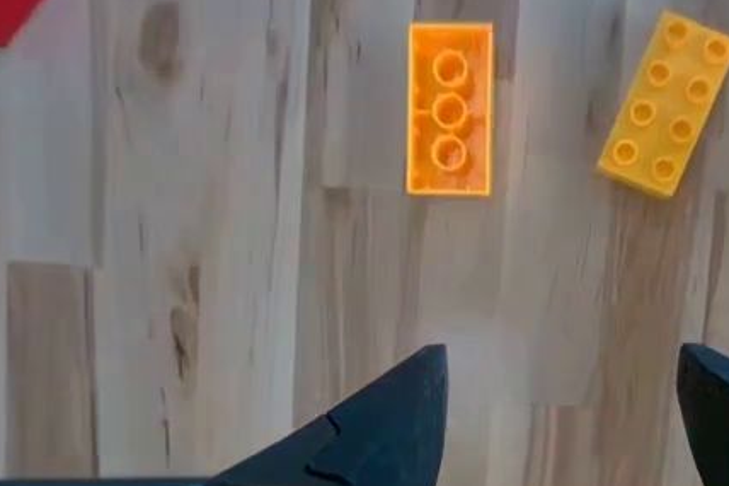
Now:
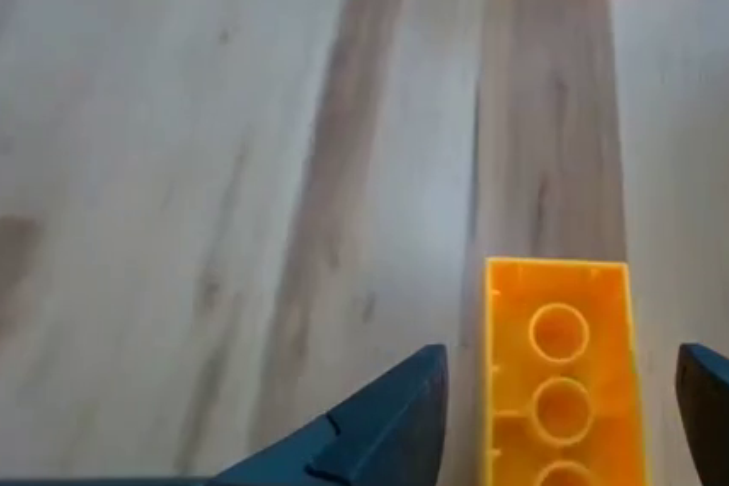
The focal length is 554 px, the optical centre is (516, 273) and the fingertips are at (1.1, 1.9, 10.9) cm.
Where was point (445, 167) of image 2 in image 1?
out of view
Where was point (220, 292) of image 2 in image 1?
[278, 45]
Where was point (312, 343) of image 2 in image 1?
[330, 79]
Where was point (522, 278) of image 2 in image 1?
[430, 34]
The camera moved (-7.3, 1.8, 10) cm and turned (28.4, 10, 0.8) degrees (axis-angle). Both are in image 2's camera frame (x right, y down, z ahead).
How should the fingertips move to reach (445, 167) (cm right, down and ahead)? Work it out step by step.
Match in image 1: out of view, so can't triangulate
Estimated depth ≈ 15.4 cm
Right of the camera = (x - centre x) × depth / focal length = (445 - 516) × 15.4 / 554 = -2.0 cm
Down from the camera = (y - centre y) × depth / focal length = (167 - 273) × 15.4 / 554 = -2.9 cm
Offset = (right, down, depth) - fingertips = (-2.0, -2.9, 15.4) - (1.1, 1.9, 10.9) = (-3.1, -4.8, 4.5) cm
Is that point where the fingertips would close? no
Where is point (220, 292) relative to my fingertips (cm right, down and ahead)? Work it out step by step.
Match in image 1: (278, 45)
Lens distortion: small
Without the rotation = (278, 45) rotated by (-28.4, -10, -0.8) degrees = (174, 329)
Disparity in x = 174 - 220 = -46 px
Pixels from centre = 174 - 516 = -342 px
Depth = (focal length × move right - pixels from centre × move ahead) / disparity = (554 × (-7.3) - (-342) × 10) / (-46) = (-4044.2 - (-3420)) / (-46) = -624.2 / (-46) = 13.6 cm
Right of the camera = (x - centre x) × depth / focal length = (220 - 516) × 13.6 / 554 = -7.3 cm
Down from the camera = (y - centre y) × depth / focal length = (292 - 273) × 13.6 / 554 = 0.5 cm
Offset = (right, down, depth) - fingertips = (-7.3, 0.5, 13.6) - (1.1, 1.9, 10.9) = (-8.4, -1.4, 2.7) cm
Is that point where the fingertips would close? no
